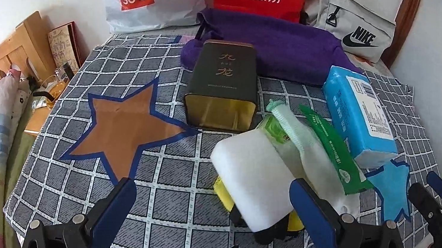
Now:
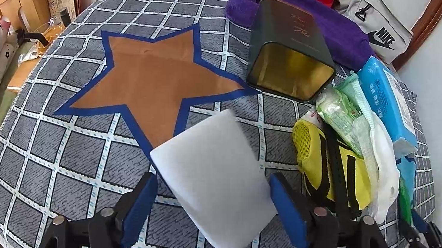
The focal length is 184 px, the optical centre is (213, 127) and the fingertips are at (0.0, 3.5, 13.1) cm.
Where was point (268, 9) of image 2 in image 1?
[199, 57]
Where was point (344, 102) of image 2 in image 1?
[272, 130]
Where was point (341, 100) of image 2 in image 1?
[268, 128]
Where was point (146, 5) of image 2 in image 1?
[121, 64]
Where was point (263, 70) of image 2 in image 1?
[205, 112]
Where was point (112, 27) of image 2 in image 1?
[95, 90]
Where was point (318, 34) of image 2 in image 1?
[248, 67]
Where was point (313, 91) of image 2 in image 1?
[249, 123]
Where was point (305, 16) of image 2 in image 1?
[243, 50]
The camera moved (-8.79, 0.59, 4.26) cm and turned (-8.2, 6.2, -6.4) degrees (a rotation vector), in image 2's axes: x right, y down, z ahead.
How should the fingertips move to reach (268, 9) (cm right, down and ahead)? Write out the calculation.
In image 1: (199, 57)
Lens distortion: too large to triangulate
Estimated depth ~ 16.5 cm
Right of the camera ~ 6.0 cm
Down from the camera ~ -13.1 cm
From the fingertips = (right, down, depth) - fingertips = (6.0, -13.1, 16.5) - (0.0, 3.5, 13.1) = (6.0, -16.6, 3.4) cm
Between the fingers? no
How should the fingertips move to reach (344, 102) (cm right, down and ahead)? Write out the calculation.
In image 1: (272, 130)
Lens distortion: too large to triangulate
Estimated depth ~ 14.4 cm
Right of the camera ~ 12.8 cm
Down from the camera ~ -2.4 cm
From the fingertips = (right, down, depth) - fingertips = (12.8, -2.4, 14.4) - (0.0, 3.5, 13.1) = (12.8, -5.9, 1.3) cm
Between the fingers? no
